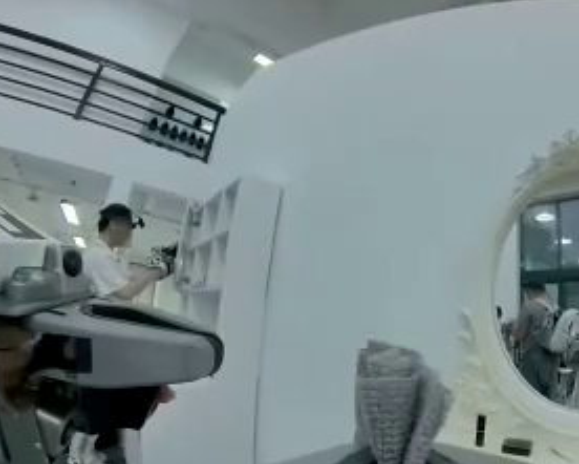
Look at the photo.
What is the distance between the camera and the grey knitted cloth at pixel (395, 458)? It's 0.3 feet away.
Need the farther of the spot at (515, 217) and the spot at (122, 194) from the camera. The spot at (122, 194) is the farther one.
The spot at (330, 1) or the spot at (418, 47): which one is farther away from the camera? the spot at (330, 1)
